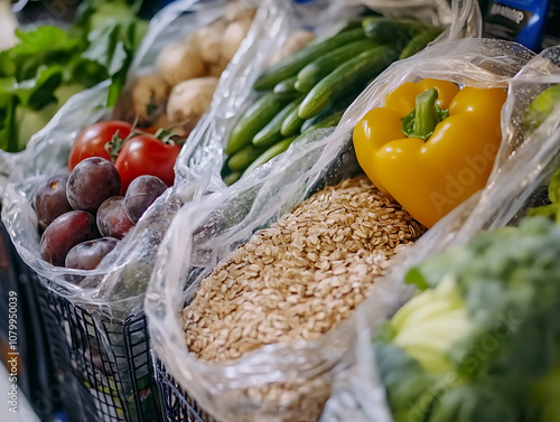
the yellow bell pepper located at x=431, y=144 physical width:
83 millimeters
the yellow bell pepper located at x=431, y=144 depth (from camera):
518 millimeters
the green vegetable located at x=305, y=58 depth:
667 millimeters
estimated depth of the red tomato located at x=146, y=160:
643 millimeters
